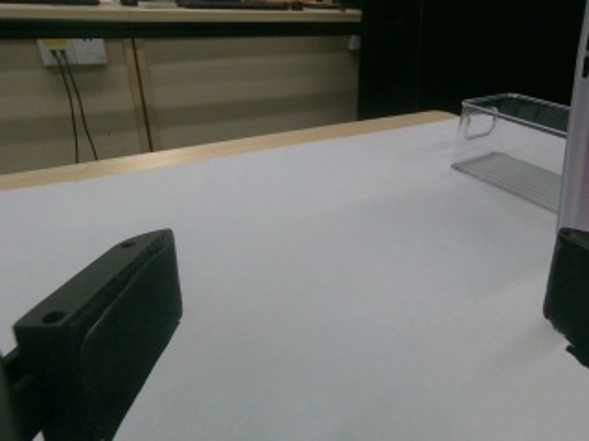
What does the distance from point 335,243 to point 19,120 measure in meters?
1.307

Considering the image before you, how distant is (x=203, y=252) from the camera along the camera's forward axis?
0.287 metres

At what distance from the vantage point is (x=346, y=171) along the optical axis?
41.5 cm

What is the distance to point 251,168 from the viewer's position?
410 millimetres

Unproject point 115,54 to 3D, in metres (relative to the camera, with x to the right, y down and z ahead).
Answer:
(-0.571, -0.533, 1.302)

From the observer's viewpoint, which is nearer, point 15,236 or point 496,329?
point 496,329

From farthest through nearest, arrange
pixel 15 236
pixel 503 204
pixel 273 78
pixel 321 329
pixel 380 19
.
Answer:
1. pixel 273 78
2. pixel 380 19
3. pixel 503 204
4. pixel 15 236
5. pixel 321 329

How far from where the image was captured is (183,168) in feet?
1.317

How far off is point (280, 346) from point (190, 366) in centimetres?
4.7

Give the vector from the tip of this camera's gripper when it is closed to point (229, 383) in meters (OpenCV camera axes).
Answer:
(-0.049, 0.073, 0.086)

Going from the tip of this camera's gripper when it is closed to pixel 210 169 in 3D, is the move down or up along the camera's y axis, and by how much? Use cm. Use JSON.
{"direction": "up", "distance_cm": 5.7}

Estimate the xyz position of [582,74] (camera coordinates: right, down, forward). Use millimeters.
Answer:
(151, -77, 199)

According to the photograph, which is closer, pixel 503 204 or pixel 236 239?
pixel 236 239

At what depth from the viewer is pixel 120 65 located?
1.325 metres

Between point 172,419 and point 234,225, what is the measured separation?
164mm

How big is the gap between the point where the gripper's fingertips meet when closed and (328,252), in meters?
0.181

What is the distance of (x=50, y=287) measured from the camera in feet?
0.829

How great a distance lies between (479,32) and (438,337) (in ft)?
3.979

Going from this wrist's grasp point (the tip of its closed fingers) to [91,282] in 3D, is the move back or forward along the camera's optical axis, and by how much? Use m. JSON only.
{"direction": "back", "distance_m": 0.040}

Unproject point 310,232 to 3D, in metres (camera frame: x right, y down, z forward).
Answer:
(0.013, 0.009, 0.315)

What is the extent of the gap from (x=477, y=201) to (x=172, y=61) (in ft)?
4.320

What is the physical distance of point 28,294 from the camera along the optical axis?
9.73 inches

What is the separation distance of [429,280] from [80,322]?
241mm

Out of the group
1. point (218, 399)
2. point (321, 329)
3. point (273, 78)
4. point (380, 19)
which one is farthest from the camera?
point (273, 78)

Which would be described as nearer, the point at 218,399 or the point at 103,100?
the point at 218,399

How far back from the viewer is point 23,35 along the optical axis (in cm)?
86.2

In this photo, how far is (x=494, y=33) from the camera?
1.099 m
